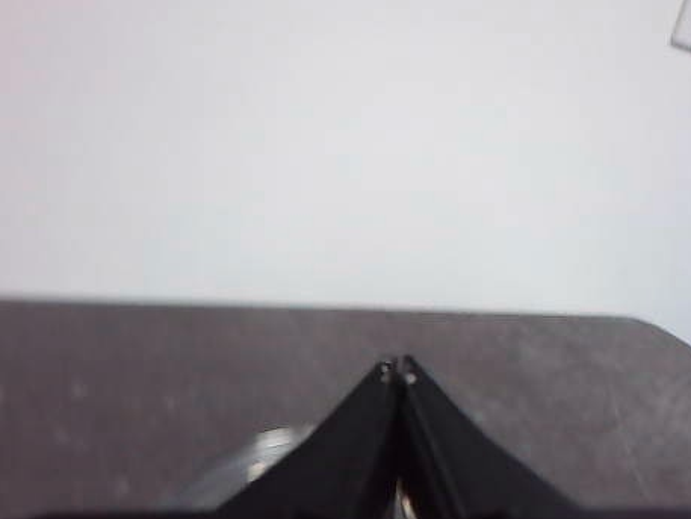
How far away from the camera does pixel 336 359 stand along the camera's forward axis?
0.822 metres

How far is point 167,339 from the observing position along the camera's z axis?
30.59 inches

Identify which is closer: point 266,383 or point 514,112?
point 266,383

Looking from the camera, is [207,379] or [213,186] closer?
[207,379]

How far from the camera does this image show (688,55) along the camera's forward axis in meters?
1.043

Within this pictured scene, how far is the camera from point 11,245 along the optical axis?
78.2 cm

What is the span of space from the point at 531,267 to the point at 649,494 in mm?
467

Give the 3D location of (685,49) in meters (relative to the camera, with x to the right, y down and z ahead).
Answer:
(0.534, -0.331, 1.039)

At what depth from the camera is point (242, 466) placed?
0.381 metres

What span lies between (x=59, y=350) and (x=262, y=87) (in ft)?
1.190

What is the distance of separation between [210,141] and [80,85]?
0.147 metres

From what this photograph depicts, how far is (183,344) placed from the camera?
775 millimetres

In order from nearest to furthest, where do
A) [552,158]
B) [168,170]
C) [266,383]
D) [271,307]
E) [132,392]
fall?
[132,392] → [266,383] → [168,170] → [271,307] → [552,158]

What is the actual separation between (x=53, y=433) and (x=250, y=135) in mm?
398

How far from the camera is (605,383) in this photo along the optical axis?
3.035ft

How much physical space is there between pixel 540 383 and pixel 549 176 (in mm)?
333

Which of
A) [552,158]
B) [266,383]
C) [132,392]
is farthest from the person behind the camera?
[552,158]

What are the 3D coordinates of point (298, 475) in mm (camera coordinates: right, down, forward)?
(-6, 27, 88)

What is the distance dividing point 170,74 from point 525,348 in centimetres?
60.2

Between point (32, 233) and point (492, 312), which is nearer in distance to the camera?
point (32, 233)

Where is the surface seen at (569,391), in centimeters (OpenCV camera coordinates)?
(29.0, 17.1, 87.7)

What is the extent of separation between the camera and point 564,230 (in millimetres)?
1091

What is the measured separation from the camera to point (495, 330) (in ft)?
3.355
